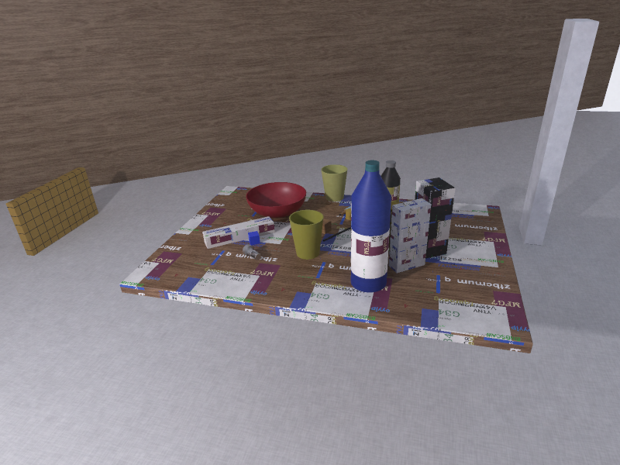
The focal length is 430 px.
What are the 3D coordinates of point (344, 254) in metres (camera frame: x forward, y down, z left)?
(1.192, 0.061, -0.095)

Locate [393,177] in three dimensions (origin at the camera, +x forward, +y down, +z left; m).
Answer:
(1.314, -0.166, -0.252)

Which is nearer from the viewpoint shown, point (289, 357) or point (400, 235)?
point (400, 235)

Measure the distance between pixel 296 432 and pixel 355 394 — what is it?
0.262m

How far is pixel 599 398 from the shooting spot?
155.6 centimetres

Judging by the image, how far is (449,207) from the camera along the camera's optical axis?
3.612 ft

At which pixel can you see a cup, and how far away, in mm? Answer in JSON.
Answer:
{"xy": [334, 181], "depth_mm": 1447}

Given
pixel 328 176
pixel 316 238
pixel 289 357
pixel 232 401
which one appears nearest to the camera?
pixel 316 238

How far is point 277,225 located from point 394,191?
37.6cm

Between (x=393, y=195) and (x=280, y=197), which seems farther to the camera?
(x=280, y=197)

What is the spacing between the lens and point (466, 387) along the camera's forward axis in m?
1.621

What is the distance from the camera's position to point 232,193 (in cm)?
159.0

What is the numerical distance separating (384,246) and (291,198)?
0.563m

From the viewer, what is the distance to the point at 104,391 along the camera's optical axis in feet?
5.488

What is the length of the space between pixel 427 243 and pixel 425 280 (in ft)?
0.372

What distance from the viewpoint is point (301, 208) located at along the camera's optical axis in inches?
57.43

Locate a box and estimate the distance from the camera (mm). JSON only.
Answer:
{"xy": [237, 232], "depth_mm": 1262}

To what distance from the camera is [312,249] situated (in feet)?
3.811

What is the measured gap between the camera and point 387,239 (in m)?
0.991
